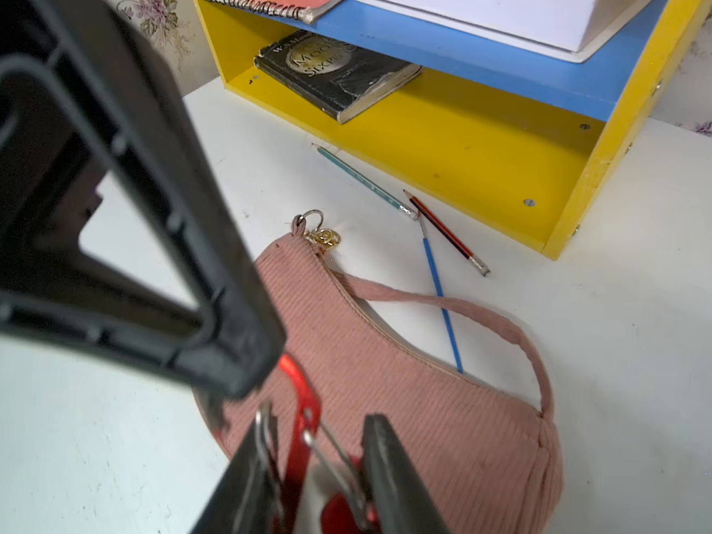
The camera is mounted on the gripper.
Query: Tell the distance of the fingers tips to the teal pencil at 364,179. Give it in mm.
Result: Approximately 333 millimeters.
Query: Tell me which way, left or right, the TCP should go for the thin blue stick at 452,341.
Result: My answer: right.
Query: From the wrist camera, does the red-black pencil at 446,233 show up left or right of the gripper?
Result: Right, as far as I can tell.
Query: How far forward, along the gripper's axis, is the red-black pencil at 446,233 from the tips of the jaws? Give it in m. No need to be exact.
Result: The red-black pencil at 446,233 is 0.25 meters ahead.
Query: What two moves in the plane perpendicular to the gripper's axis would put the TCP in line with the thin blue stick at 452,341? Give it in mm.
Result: Shift 108 millimeters right and 117 millimeters down.
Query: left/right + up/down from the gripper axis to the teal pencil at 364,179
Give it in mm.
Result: Move the gripper 53 millimeters right and 49 millimeters down.
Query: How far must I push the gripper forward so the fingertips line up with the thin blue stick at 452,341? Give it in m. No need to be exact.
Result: Looks like 0.16 meters.
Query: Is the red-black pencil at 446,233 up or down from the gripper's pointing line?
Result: You'd move down.
